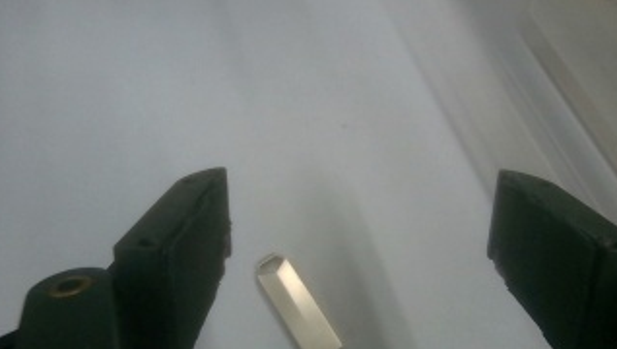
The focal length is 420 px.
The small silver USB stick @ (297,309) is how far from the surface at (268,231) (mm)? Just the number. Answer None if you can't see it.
29
